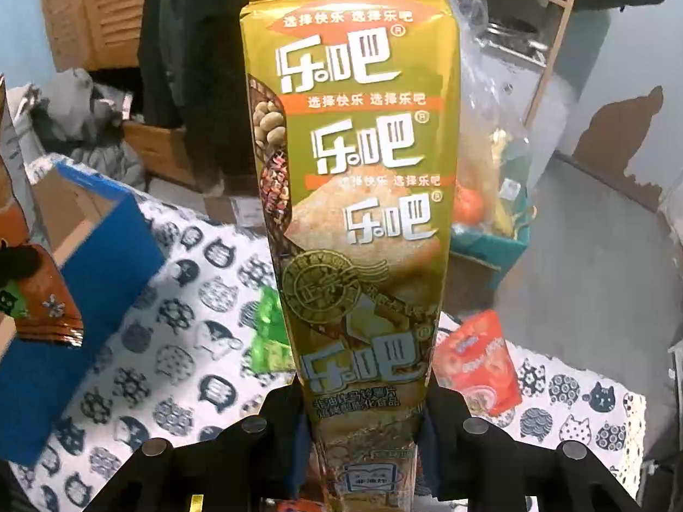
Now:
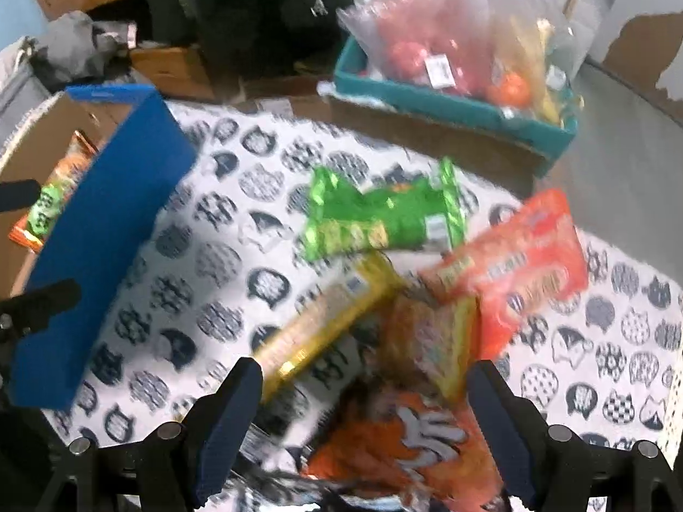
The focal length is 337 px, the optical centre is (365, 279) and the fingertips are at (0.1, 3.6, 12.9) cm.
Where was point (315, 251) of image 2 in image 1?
[260, 365]
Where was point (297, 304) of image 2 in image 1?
[242, 410]
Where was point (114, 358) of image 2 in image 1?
[78, 431]
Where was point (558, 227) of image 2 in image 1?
[487, 351]
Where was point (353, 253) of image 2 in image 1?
[294, 371]
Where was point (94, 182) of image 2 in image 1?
[73, 271]
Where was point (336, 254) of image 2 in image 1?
[279, 370]
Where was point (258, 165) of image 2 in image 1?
[217, 277]
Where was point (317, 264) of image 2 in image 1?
[262, 377]
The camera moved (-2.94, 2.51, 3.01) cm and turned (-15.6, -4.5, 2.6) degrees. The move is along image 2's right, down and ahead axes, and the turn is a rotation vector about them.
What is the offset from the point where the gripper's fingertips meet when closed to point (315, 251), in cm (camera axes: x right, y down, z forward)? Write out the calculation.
Match in image 1: (260, 365)
Lens distortion: too large to triangulate
Estimated depth ≈ 28.7 cm
Right of the camera = (x − centre x) × depth ÷ focal length = (315 − 365) × 28.7 ÷ 337 = -4.3 cm
Down from the camera = (y − centre y) × depth ÷ focal length = (251 − 279) × 28.7 ÷ 337 = -2.4 cm
Offset = (right, down, depth) − fingertips = (-4.3, -2.4, 28.7) − (0.1, 3.6, 12.9) = (-4.4, -6.0, 15.8) cm
If I closed now, would that point be between the fingertips? no
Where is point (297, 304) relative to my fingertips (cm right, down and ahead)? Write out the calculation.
Match in image 1: (242, 410)
Lens distortion: too large to triangulate
Estimated depth ≈ 28.2 cm
Right of the camera = (x − centre x) × depth ÷ focal length = (297 − 365) × 28.2 ÷ 337 = -5.7 cm
Down from the camera = (y − centre y) × depth ÷ focal length = (304 − 279) × 28.2 ÷ 337 = 2.1 cm
Offset = (right, down, depth) − fingertips = (-5.7, 2.1, 28.2) − (0.1, 3.6, 12.9) = (-5.8, -1.5, 15.3) cm
If I closed now, would that point be between the fingertips? no
